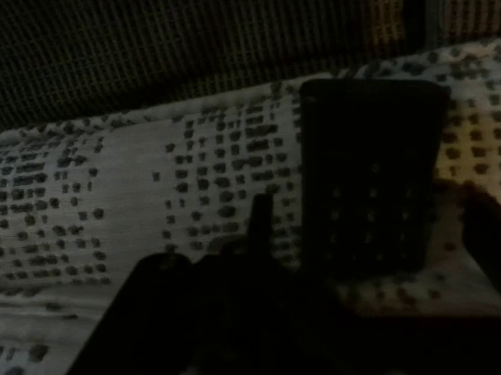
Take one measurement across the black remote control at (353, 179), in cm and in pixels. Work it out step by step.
Physical size ≈ 4.7 cm
Edge pixels: (302, 179), (432, 179)
Size in the image = 432 - 302 = 130 px
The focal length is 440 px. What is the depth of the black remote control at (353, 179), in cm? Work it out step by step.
Distance from the camera = focal length · physical size / size in the image = 440 · 4.7 / 130 = 15.9 cm
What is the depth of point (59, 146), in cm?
21.7
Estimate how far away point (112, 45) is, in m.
0.235
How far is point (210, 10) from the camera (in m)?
0.223
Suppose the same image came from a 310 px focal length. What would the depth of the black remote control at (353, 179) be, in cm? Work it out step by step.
Distance from the camera = focal length · physical size / size in the image = 310 · 4.7 / 130 = 11.2 cm
